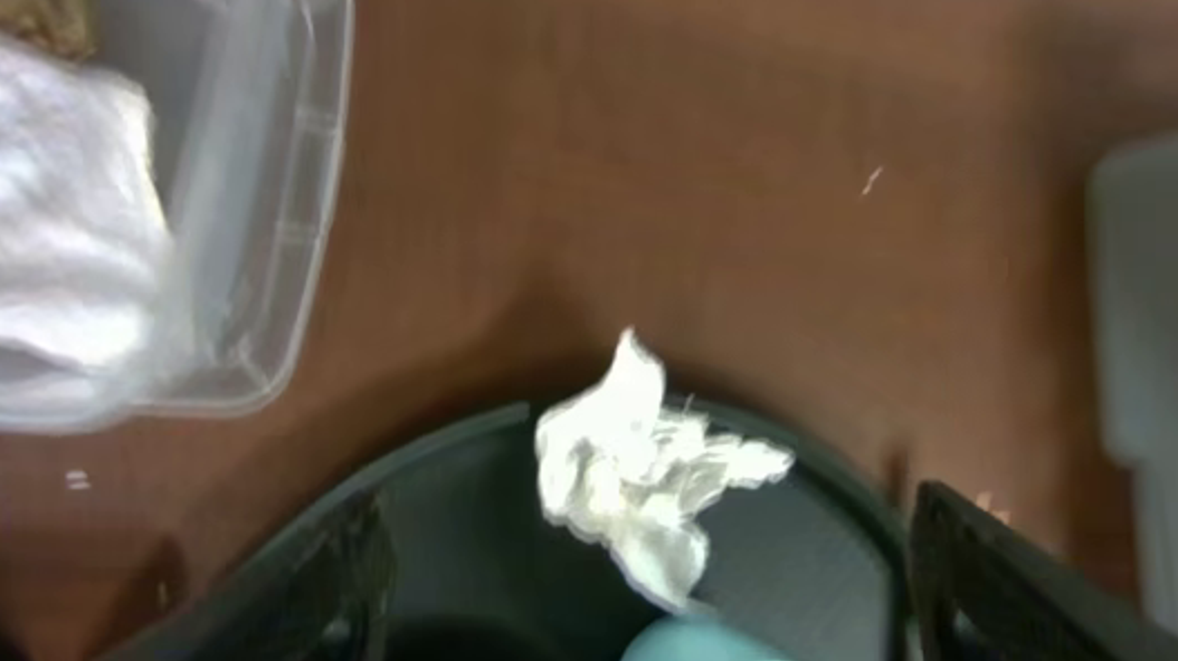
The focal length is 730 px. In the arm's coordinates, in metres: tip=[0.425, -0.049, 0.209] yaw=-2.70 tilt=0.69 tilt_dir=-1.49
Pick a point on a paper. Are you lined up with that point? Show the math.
Paper: at (638, 467)
Going straight down, the gripper lands at: (505, 438)
Error right in the picture ≈ 0.053 m
Error up in the picture ≈ -0.010 m
Picture right, in the arm's axes = (cos(yaw), sin(yaw)) = (cos(-2.70), sin(-2.70)) = (-0.904, -0.427)
Picture up, in the arm's axes = (-sin(yaw), cos(yaw)) = (0.427, -0.904)
Move = error right × picture right + error up × picture up = 0.053 × (-0.904, -0.427) + (-0.010) × (0.427, -0.904) = (-0.052, -0.014) m
New position = tip + move = (0.425, -0.049) + (-0.052, -0.014) = (0.373, -0.063) m
Length of the move = √((-0.052)² + (-0.014)²) = 0.054 m
Lined up (within 0.02 m)? 0.054 ≥ 0.02, so no
